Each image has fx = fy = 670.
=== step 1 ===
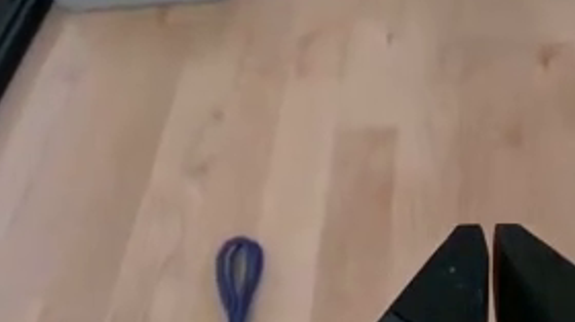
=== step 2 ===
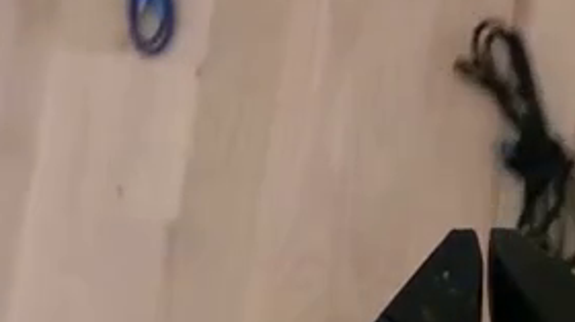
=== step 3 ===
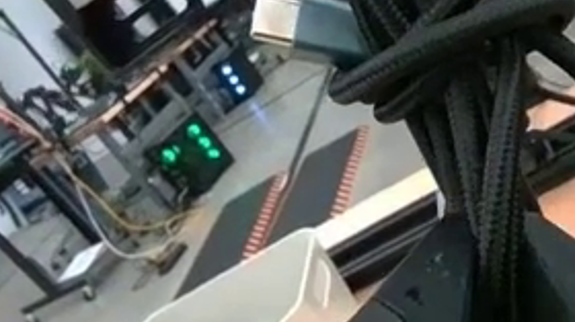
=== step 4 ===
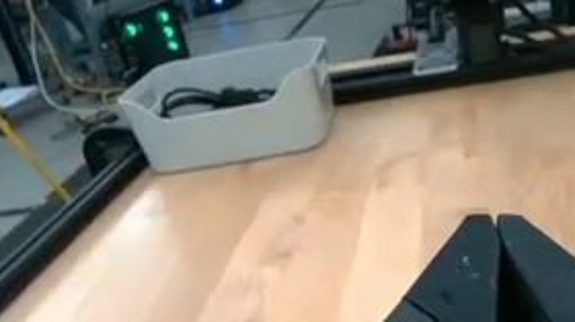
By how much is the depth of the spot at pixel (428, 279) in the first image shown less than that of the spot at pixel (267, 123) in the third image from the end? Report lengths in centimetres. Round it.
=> 34 centimeters
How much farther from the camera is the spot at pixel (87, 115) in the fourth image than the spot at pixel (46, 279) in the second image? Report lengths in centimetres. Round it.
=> 382 centimeters
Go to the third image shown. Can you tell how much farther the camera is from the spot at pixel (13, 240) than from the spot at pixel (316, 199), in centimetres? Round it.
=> approx. 158 centimeters
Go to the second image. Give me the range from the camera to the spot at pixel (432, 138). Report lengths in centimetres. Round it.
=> approx. 40 centimeters
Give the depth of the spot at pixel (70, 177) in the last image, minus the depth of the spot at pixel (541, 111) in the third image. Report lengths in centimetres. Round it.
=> 272 centimeters
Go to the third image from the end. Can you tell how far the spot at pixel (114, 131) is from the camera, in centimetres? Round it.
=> approx. 43 centimeters
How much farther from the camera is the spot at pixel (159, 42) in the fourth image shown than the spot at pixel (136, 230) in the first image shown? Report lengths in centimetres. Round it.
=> 455 centimeters
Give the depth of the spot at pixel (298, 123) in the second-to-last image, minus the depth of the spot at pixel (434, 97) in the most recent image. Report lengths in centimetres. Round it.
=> 409 centimeters
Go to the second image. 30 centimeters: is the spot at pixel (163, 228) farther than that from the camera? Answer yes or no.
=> yes
